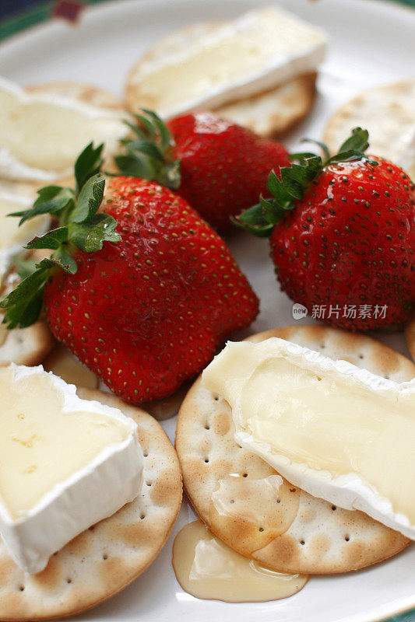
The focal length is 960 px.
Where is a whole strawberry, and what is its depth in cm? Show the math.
Location: (203, 162)
Edges: (124, 141), (267, 177)
Size in the image = √((267 - 124)² + (177 - 141)²) = 147 px
Real size ≈ 4.0 cm
Depth = focal length · real size / size in the image = 960 · 4.0 / 147 = 26.1 cm
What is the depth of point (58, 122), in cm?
29.4
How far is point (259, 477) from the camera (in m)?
0.223
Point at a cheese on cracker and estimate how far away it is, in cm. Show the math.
Location: (224, 62)
Edges: (128, 90), (324, 34)
Size in the image = √((324 - 128)² + (90 - 34)²) = 204 px
Real size ≈ 6.7 cm
Depth = focal length · real size / size in the image = 960 · 6.7 / 204 = 31.5 cm
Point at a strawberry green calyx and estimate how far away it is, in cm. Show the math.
Location: (298, 182)
Edges: (240, 227), (367, 131)
Size in the image = √((367 - 240)² + (227 - 131)²) = 159 px
Real size ≈ 3.8 cm
Depth = focal length · real size / size in the image = 960 · 3.8 / 159 = 22.9 cm
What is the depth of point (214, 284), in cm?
23.6
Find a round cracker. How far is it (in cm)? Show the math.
Location: (314, 515)
Edges: (267, 333), (302, 573)
Size in the image = √((302 - 267)² + (573 - 333)²) = 243 px
Real size ≈ 5.7 cm
Depth = focal length · real size / size in the image = 960 · 5.7 / 243 = 22.5 cm
